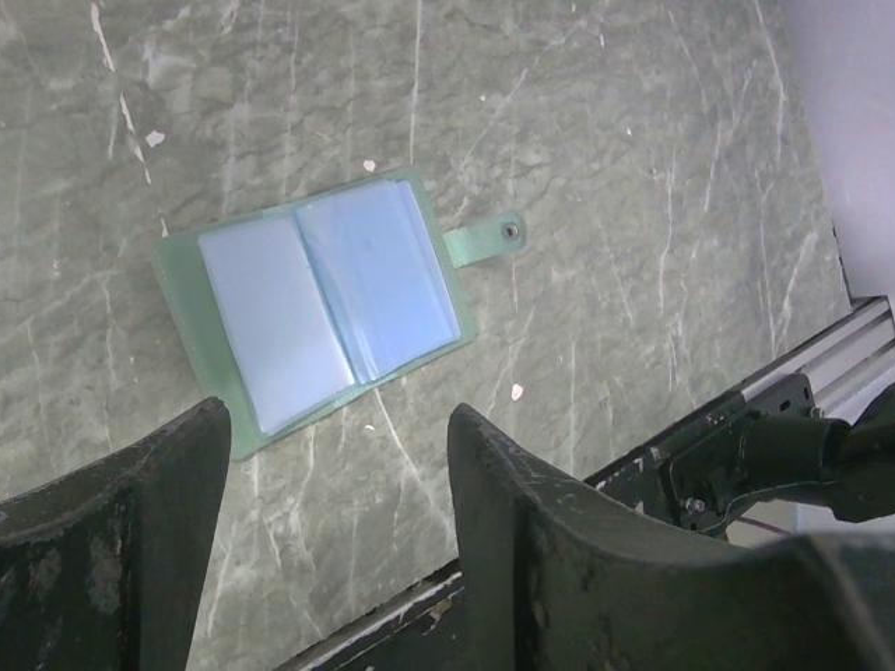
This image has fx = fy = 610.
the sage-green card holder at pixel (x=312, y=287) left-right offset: 0.018 meters to the left
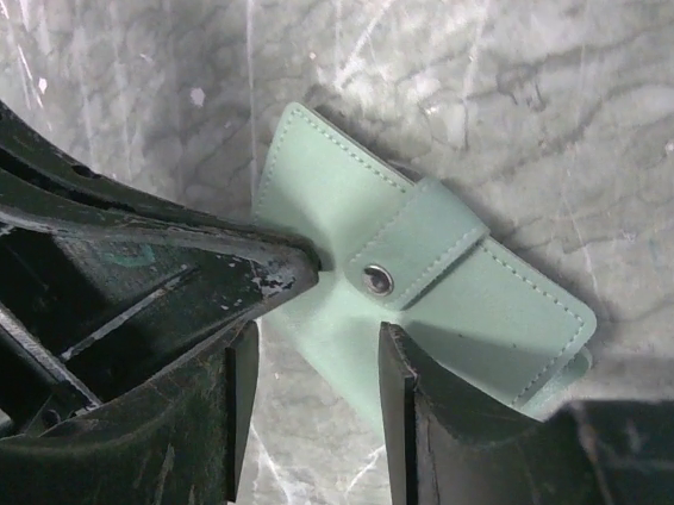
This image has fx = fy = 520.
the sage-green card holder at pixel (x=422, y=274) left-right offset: 0.028 meters to the right
